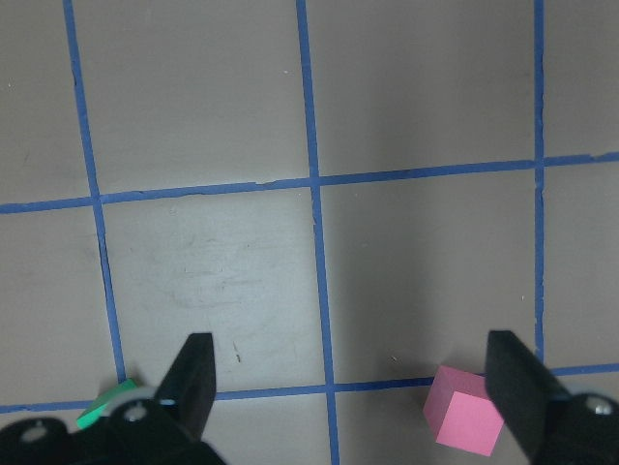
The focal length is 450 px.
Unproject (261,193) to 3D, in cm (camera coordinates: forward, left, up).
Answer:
(48.0, 5.9, 4.0)

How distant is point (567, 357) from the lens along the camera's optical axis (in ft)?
1.667

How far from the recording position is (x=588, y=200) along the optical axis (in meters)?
0.479

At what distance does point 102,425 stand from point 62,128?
18.03 inches

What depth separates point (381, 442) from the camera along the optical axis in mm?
525

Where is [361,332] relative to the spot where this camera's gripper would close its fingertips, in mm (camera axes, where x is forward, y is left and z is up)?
(345, -37, -75)

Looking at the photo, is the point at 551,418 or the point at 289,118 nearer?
the point at 551,418

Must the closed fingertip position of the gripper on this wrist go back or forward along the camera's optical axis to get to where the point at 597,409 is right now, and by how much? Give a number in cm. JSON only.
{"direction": "back", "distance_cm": 6.3}

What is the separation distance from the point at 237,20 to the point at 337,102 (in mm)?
127

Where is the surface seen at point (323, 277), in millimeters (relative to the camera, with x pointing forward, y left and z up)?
(494, -7, -51)

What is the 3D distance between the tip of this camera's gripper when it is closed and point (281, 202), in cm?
33.3

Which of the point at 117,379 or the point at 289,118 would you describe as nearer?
the point at 289,118

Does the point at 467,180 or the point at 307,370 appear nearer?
the point at 467,180

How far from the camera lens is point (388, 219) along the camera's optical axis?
1.586 ft

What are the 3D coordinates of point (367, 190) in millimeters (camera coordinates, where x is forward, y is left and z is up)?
(479, -53, 43)

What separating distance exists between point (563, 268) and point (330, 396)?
29.4cm

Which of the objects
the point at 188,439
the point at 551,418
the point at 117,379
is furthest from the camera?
the point at 117,379

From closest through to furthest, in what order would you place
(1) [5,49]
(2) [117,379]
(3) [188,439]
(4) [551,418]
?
(3) [188,439], (4) [551,418], (1) [5,49], (2) [117,379]

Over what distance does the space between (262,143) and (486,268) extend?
27.5 cm

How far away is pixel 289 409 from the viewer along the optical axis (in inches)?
20.45

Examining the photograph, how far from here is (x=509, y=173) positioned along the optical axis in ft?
1.558

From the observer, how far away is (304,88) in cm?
46.2

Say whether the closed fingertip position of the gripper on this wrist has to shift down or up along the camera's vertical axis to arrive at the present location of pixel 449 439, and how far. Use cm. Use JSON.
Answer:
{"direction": "down", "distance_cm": 17.5}

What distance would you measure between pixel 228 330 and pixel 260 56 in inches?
11.58

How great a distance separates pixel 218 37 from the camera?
1.490 ft

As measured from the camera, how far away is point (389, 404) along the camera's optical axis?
0.518 meters

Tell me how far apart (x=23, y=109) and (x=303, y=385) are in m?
0.419
